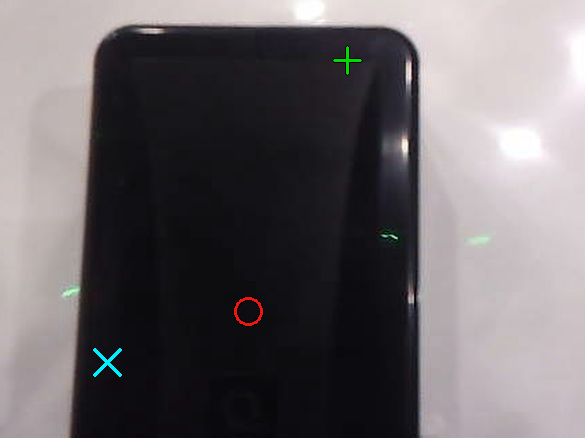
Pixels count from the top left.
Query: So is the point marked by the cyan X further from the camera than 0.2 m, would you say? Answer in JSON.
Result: {"estimate": false}
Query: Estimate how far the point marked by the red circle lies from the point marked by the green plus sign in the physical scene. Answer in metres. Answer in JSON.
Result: {"estimate_m": 0.043}
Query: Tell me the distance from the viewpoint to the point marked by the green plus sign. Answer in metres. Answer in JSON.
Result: {"estimate_m": 0.099}
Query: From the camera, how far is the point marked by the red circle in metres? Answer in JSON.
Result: {"estimate_m": 0.095}
